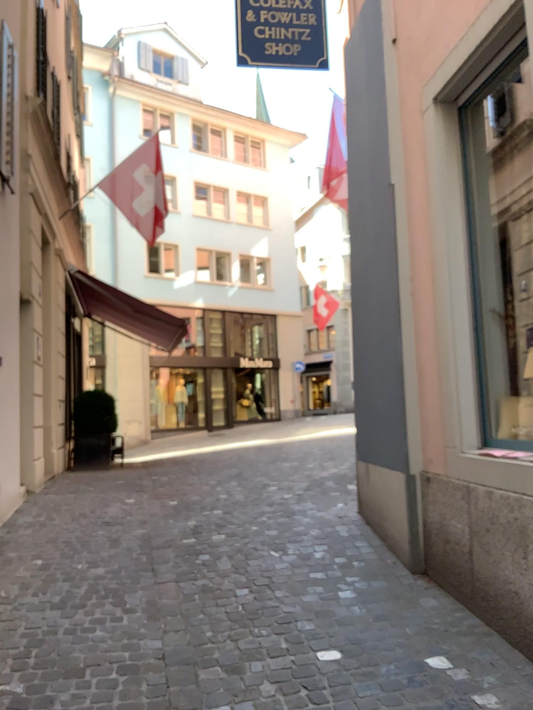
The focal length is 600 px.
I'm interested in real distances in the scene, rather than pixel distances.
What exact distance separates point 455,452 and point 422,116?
2008 millimetres

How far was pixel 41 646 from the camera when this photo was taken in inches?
111

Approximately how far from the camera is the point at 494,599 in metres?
2.83

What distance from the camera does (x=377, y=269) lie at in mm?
4238

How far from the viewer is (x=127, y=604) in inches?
129

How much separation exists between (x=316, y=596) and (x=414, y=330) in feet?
5.57

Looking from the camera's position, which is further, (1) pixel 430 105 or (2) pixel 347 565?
(2) pixel 347 565

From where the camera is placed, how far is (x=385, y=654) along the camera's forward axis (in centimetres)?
268

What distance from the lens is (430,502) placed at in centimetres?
357

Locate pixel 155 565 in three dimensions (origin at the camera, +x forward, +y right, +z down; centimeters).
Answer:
(385, -72, 137)

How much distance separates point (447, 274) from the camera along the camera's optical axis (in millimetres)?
3406

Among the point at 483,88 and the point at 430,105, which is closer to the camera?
the point at 483,88

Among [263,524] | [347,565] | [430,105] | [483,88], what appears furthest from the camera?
[263,524]

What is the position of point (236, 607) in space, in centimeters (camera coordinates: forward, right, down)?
(323, -17, 137)

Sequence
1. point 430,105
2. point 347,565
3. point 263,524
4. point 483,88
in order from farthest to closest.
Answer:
point 263,524, point 347,565, point 430,105, point 483,88

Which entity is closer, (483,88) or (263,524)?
(483,88)

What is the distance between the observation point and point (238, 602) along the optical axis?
3.30m

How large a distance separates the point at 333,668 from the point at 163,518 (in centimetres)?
253

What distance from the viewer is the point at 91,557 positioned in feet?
13.1

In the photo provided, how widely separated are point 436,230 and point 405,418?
119 cm

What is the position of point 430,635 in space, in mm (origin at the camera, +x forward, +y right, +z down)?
(2840, 770, 1337)

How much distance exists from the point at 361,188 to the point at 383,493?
220cm

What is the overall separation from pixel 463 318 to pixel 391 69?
5.99ft
